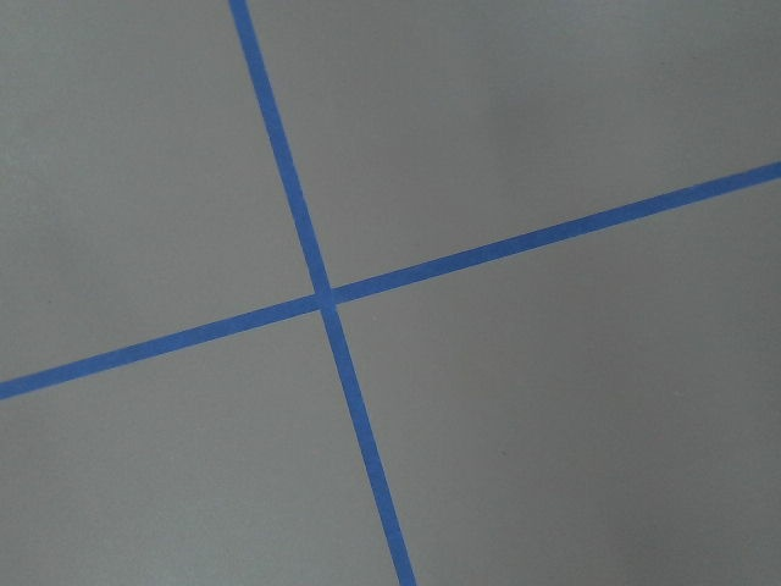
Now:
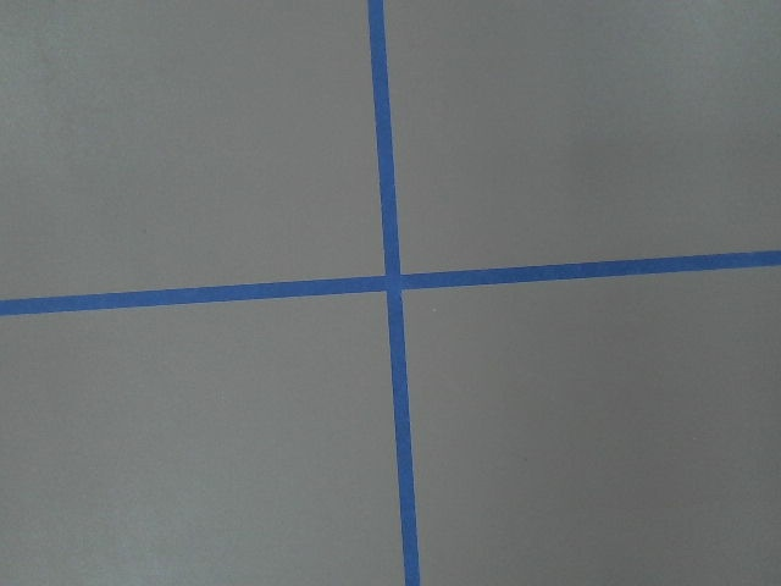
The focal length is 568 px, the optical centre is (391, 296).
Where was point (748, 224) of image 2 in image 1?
[684, 156]
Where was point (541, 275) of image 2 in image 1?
[478, 257]
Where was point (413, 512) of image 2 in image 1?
[398, 534]
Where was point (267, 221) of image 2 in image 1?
[178, 264]
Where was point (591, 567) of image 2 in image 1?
[597, 550]
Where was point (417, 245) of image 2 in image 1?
[342, 255]
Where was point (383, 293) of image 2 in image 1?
[317, 312]
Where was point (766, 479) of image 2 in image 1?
[760, 418]
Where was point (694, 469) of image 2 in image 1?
[683, 425]
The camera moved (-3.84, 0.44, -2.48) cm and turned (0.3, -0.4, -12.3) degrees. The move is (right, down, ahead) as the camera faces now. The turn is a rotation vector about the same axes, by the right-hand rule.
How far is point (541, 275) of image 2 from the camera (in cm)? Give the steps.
In image 1: (478, 257)
Lens distortion: small
With the camera's turn undone = (478, 257) rotated by (-0.3, 0.4, 12.3) degrees = (488, 280)
Parallax in x = 488 − 541 = -53 px
Pixels from centre = 488 − 391 = 97 px
Depth = (focal length × move right − pixels from centre × move ahead) ÷ parallax = (568 × (-3.84) − 97 × (-2.48)) ÷ (-53) = (-2181.12 − (-240.56)) ÷ (-53) = -1940.56 ÷ (-53) = 36.6 cm
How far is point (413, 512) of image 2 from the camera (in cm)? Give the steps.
In image 1: (398, 534)
Lens distortion: small
With the camera's turn undone = (398, 534) rotated by (-0.3, 0.4, 12.3) degrees = (351, 534)
Parallax in x = 351 − 413 = -62 px
Pixels from centre = 351 − 391 = -40 px
Depth = (focal length × move right − pixels from centre × move ahead) ÷ parallax = (568 × (-3.84) − (-40) × (-2.48)) ÷ (-62) = (-2181.12 − 99.2) ÷ (-62) = -2280.32 ÷ (-62) = 36.8 cm
